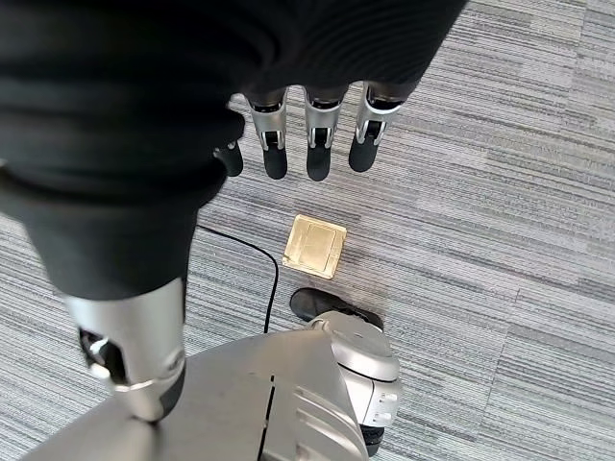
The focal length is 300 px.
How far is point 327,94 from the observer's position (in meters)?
0.127

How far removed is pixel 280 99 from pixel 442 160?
0.557 metres

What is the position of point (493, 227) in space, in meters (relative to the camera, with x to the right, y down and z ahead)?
(0.379, -0.034, 0.576)

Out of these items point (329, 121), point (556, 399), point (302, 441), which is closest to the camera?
point (302, 441)

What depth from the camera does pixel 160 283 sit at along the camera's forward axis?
0.061 meters

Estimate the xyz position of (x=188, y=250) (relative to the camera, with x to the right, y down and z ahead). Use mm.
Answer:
(-23, 1, 65)

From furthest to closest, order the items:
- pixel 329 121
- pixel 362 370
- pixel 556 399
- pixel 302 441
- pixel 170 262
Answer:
pixel 556 399, pixel 362 370, pixel 329 121, pixel 302 441, pixel 170 262

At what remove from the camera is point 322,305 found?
0.580 metres

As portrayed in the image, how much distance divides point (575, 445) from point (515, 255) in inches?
14.70

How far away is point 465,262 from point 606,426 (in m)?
0.403

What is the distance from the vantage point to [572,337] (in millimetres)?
560

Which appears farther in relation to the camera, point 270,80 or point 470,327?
point 470,327

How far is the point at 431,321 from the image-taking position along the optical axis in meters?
0.587

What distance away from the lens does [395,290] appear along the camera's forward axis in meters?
0.592

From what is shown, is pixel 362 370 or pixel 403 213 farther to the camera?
pixel 403 213

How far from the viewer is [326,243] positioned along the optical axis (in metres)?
0.599

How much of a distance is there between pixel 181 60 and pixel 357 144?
0.468ft

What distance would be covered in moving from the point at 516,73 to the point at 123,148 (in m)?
0.773

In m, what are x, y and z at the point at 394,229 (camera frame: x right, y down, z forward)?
(0.199, -0.031, 0.596)

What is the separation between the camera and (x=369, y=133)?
15.9 cm

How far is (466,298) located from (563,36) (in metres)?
0.538

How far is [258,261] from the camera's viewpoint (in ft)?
2.023

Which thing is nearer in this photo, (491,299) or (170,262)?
(170,262)
